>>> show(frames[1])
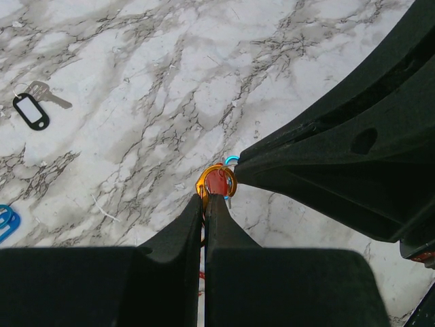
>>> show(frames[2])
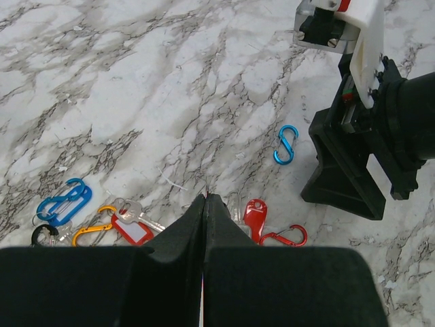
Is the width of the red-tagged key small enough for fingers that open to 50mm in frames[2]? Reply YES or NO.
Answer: YES
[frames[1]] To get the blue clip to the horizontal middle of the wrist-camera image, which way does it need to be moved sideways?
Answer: right
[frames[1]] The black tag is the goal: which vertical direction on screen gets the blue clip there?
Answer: up
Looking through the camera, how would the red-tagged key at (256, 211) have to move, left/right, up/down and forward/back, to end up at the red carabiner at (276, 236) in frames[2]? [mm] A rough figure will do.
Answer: 20mm to the right, then 24mm down, then 10mm back
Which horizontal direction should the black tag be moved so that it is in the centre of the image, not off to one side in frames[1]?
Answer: right
